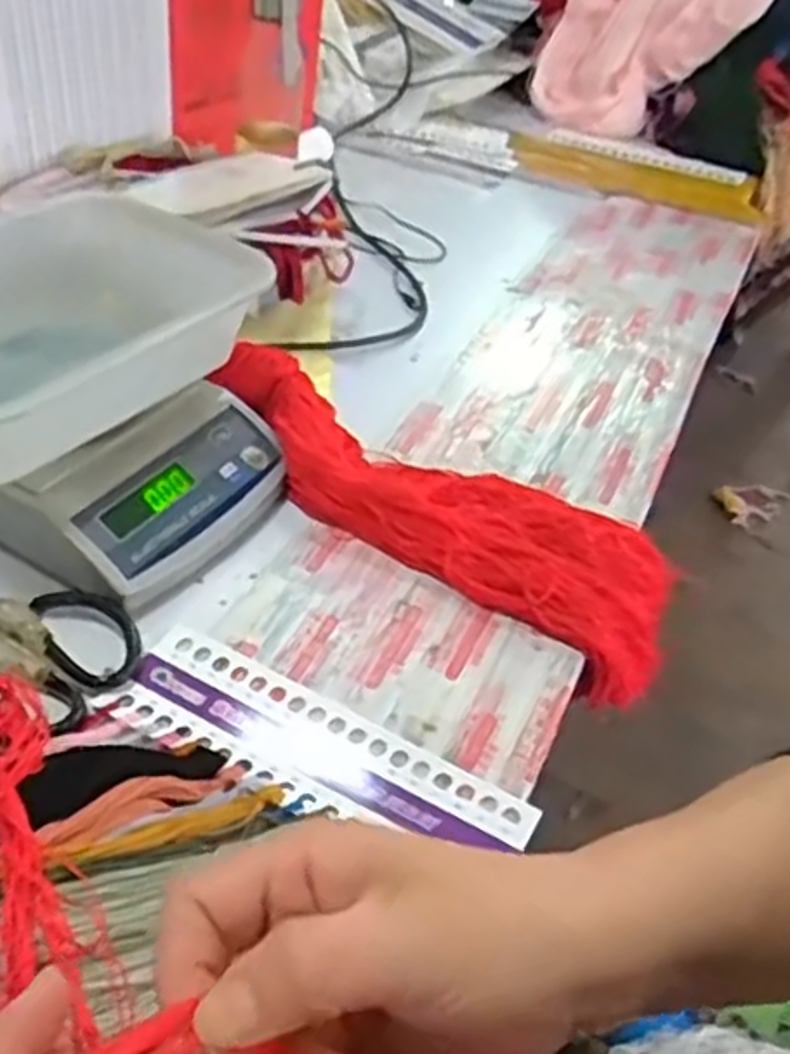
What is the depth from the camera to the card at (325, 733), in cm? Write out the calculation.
Edge pixels: (146, 656), (523, 851)
Real span across the line of sight ~ 23.5 cm
Apparent span = sqrt((523 - 146)**2 + (851 - 656)**2) = 424 px
Focal length ~ 980 px
Depth = focal length * real span / apparent span = 980 * 23.5 / 424 = 54.3 cm
